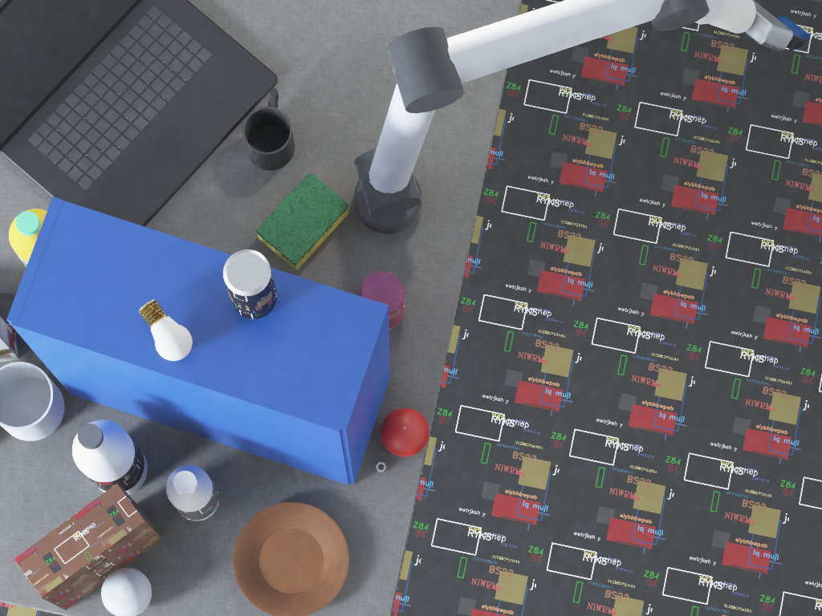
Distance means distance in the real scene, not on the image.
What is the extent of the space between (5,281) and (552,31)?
3.005 feet

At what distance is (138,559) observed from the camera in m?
3.013

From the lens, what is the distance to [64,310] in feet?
8.513

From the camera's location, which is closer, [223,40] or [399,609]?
[223,40]

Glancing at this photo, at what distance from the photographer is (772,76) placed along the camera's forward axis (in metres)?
3.970

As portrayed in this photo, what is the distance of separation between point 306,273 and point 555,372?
0.872m

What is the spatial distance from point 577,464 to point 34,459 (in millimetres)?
1121

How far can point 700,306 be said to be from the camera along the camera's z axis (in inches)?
152.86

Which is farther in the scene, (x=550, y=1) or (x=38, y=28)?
(x=550, y=1)

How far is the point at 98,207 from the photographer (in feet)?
10.176

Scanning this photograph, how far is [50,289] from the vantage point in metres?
2.600

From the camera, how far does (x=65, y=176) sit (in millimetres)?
3111

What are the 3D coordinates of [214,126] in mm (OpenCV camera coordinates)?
(-275, -255, 3127)

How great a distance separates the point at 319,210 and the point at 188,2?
0.367 metres

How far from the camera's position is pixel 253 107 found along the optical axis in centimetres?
313.7

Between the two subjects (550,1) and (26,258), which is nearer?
(26,258)

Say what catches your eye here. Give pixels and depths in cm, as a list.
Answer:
- ball (126,592): 293.7 cm
- jar (385,293): 296.1 cm

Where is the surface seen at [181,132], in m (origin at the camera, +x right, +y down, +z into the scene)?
(-0.321, -0.246, 3.125)
